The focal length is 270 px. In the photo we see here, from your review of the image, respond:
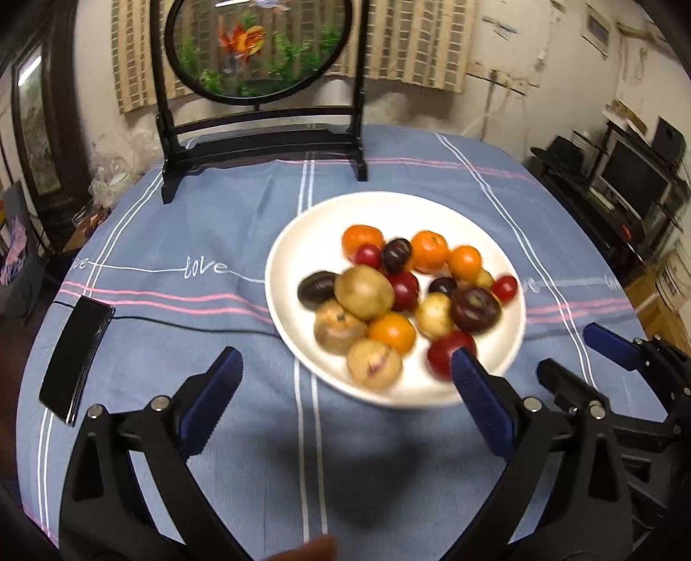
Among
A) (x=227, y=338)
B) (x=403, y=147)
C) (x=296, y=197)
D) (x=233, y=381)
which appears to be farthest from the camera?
(x=403, y=147)

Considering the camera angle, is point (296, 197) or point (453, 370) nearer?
point (453, 370)

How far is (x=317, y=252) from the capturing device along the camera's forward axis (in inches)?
11.01

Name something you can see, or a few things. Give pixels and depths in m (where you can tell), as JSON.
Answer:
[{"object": "black phone", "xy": [76, 358]}, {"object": "blue striped tablecloth", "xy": [216, 207], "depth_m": 0.339}, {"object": "round goldfish screen", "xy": [259, 48]}]

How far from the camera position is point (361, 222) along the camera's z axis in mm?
313

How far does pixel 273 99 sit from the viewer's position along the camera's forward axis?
1.154 ft

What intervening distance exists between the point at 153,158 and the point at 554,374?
1.439 m

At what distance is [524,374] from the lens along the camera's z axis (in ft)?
0.656

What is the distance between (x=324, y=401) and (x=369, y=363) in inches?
2.08

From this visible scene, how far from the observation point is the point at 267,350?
20.3 cm

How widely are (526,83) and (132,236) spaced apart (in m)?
1.501

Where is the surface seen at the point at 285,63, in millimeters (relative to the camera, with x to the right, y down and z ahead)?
(-93, -329, 311)

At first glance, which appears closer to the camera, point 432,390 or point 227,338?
point 432,390

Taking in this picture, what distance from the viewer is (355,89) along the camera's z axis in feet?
1.188

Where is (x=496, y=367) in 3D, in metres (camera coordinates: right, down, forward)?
(0.123, 0.076, 0.181)

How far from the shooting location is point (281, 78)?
33.0 cm

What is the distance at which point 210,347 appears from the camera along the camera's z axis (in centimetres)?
21.1

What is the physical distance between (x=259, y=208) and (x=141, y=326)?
21.2 centimetres
